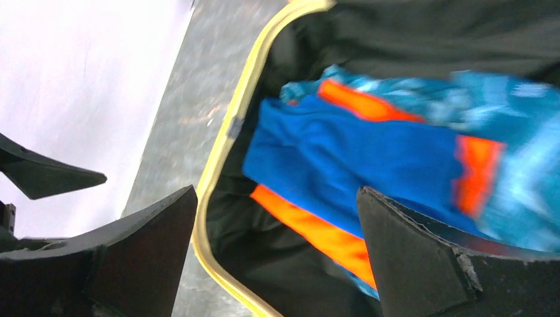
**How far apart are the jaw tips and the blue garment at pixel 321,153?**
0.230 m away.

